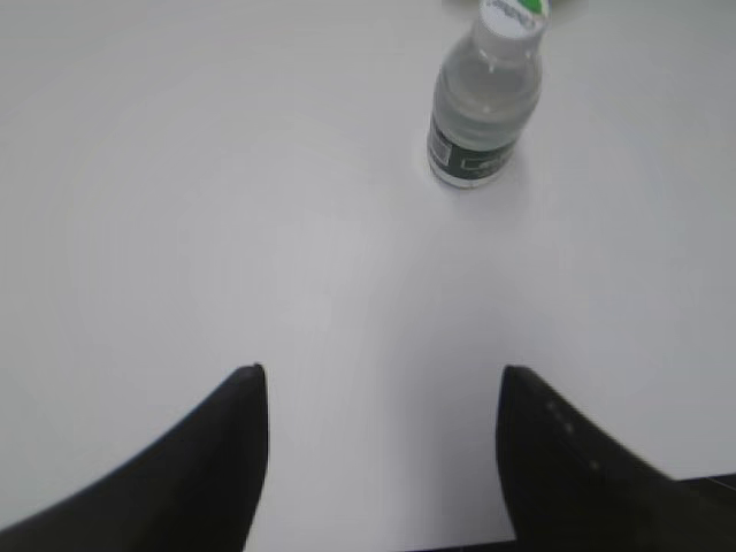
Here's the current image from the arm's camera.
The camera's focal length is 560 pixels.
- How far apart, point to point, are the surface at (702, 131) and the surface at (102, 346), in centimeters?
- Best guess: 45.6 cm.
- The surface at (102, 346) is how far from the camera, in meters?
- The depth is 0.405 m.
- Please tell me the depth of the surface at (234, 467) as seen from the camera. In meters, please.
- Somewhere near 0.097 m.
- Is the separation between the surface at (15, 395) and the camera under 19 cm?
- Nope.
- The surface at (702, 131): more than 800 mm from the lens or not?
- Nope.
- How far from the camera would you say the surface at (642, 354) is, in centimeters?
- Roughly 38.3 cm from the viewpoint.
